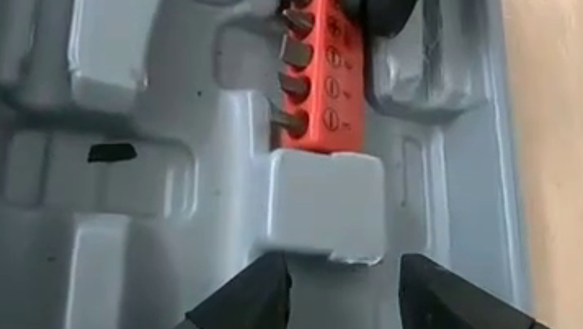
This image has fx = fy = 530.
which way vertically in the image should the gripper go to move toward the raised grey block located at (325, 202), down or up?
Answer:
up
If someone slid the red bit holder located at (327, 63) over to the raised grey block located at (325, 202), would it travel up or down in the frame?
Answer:
down
